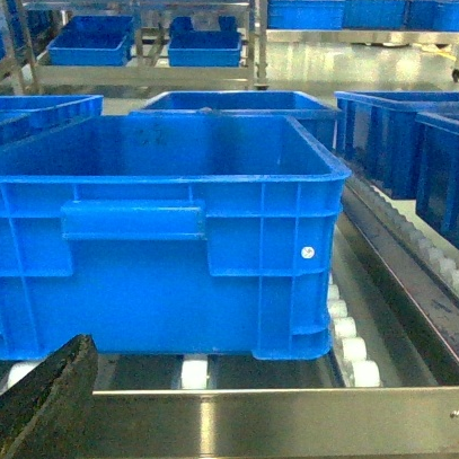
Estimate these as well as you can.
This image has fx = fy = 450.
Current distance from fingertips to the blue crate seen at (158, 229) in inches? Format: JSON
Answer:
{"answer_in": 9.3}
